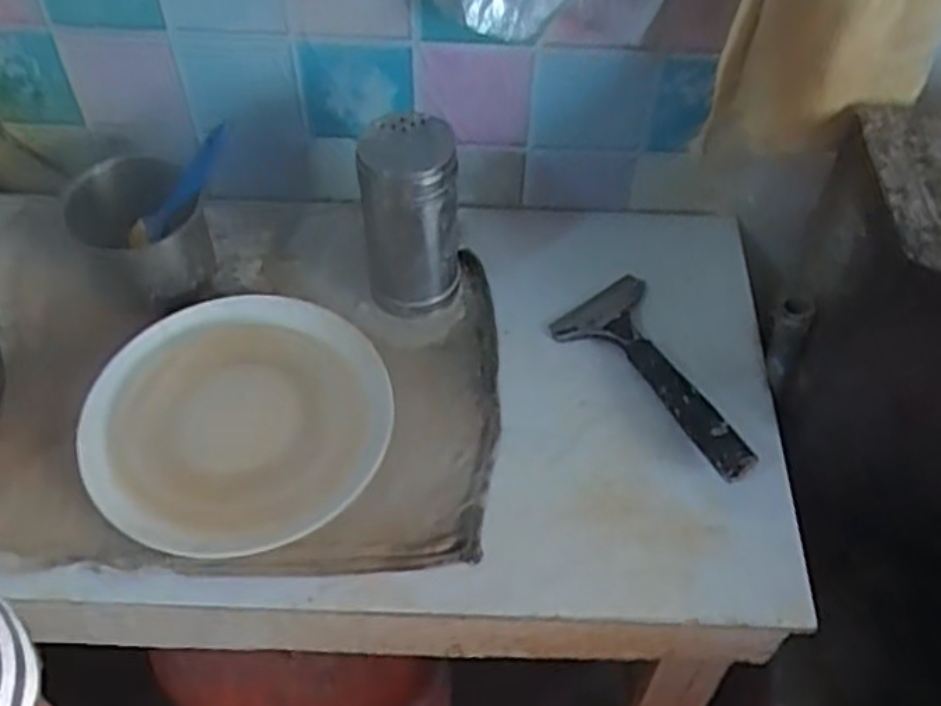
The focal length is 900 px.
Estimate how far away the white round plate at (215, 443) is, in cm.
67.1
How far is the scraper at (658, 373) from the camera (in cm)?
72.0
